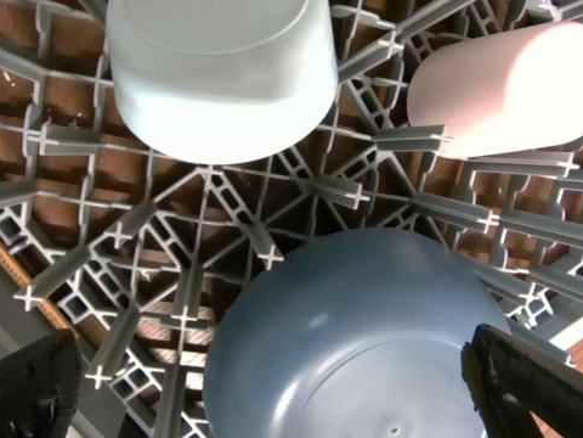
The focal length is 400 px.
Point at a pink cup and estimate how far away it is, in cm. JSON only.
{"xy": [513, 84], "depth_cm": 18.5}
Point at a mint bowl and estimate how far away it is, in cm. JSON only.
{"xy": [221, 61], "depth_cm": 15.7}
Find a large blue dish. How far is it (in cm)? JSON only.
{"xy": [368, 341], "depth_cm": 19.3}
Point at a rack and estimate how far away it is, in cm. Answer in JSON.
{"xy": [185, 243], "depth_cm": 27.0}
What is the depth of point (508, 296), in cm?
23.1
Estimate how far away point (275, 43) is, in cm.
15.8
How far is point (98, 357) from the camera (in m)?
0.206
